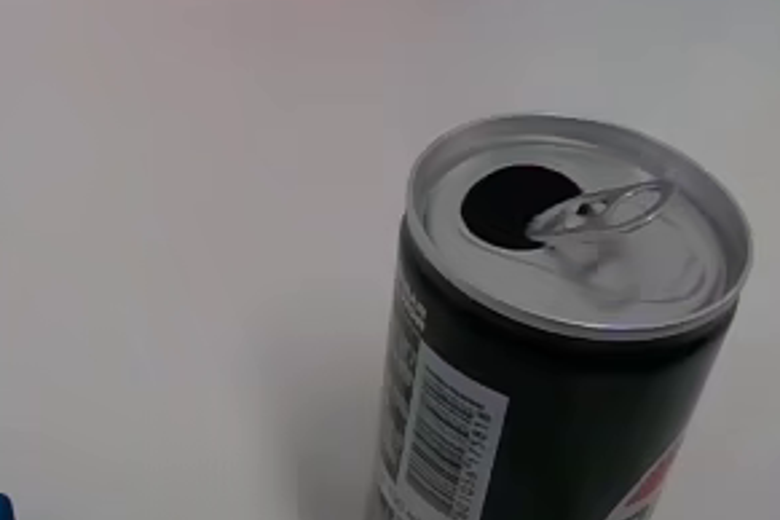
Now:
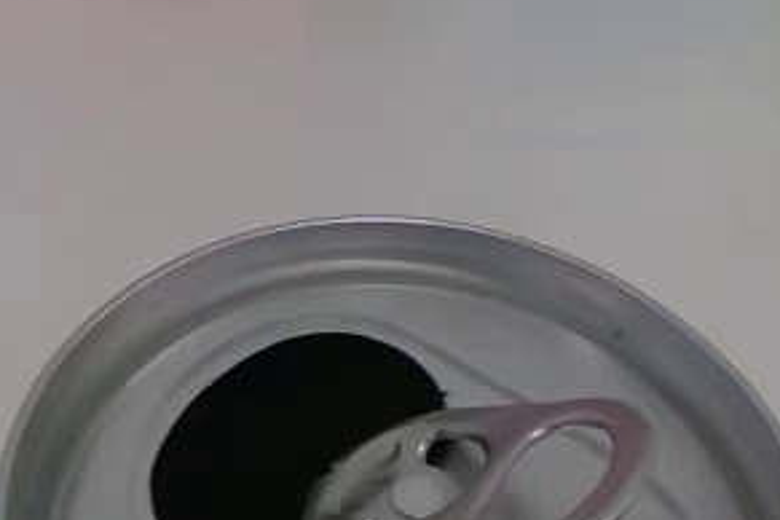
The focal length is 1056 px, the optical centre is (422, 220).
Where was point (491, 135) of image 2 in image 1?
[568, 97]
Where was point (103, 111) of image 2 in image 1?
[275, 74]
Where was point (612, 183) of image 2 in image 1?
[661, 133]
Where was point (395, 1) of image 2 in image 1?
out of view
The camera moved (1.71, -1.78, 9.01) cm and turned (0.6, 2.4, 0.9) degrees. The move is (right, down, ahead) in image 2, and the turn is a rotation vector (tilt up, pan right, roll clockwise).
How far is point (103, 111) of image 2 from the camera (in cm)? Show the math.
Match in image 1: (275, 74)
Lens distortion: small
Without the rotation = (275, 74) rotated by (-0.6, -2.4, -0.9) degrees = (228, 87)
Shift in x = 228 - 103 = 125 px
Pixels from centre = 228 - 422 = -194 px
Depth = (focal length × move right - pixels from centre × move ahead) / shift = (1056 × 1.71 - (-194) × 9.01) / 125 = (1805.76 - (-1747.94)) / 125 = 3553.7 / 125 = 28.4 cm
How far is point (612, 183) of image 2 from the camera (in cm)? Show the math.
Match in image 1: (661, 133)
Lens distortion: small
Without the rotation = (661, 133) rotated by (-0.6, -2.4, -0.9) degrees = (613, 141)
Shift in y = 141 - 183 = -42 px
Pixels from centre = 141 - 220 = -79 px
Depth = (focal length × move down - pixels from centre × move ahead) / shift = (1056 × (-1.78) - (-79) × 9.01) / (-42) = (-1879.68 - (-711.79)) / (-42) = -1167.89 / (-42) = 27.8 cm
